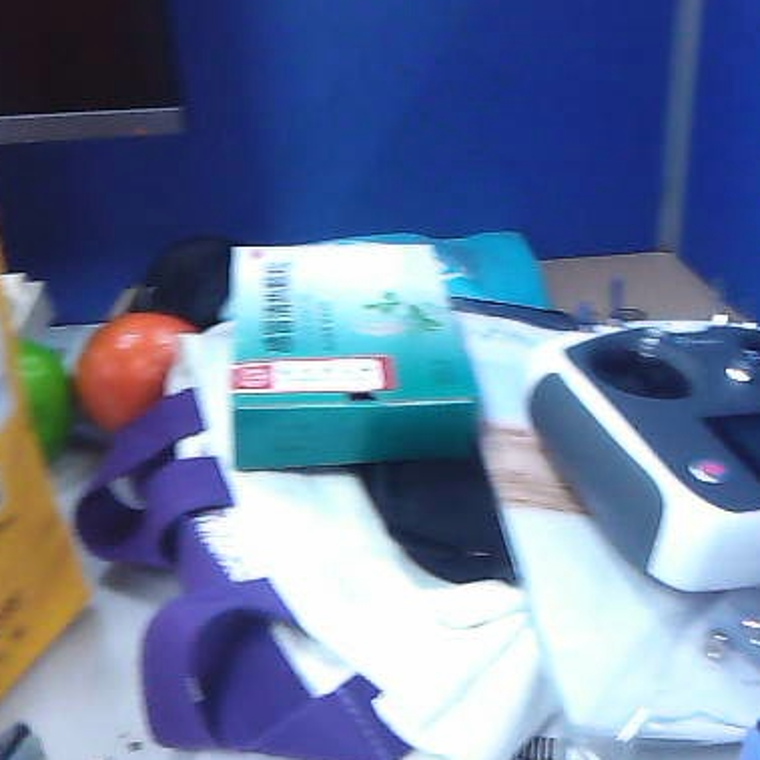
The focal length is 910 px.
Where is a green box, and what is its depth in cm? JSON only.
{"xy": [349, 363], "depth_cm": 40.4}
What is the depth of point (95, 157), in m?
0.666
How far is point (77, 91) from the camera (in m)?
0.537
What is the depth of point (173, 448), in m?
0.420
